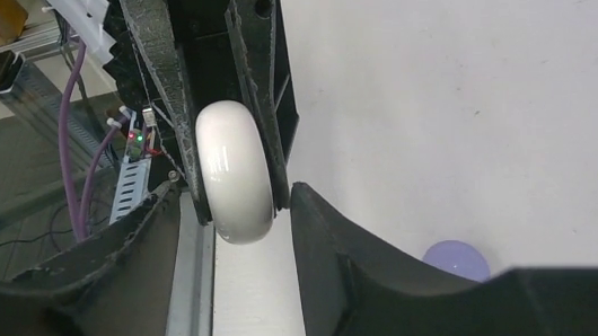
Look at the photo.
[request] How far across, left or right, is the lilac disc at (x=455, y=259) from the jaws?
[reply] 17.1 cm right
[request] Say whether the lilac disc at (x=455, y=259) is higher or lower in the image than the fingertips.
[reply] lower
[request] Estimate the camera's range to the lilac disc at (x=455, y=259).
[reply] 34.3 cm
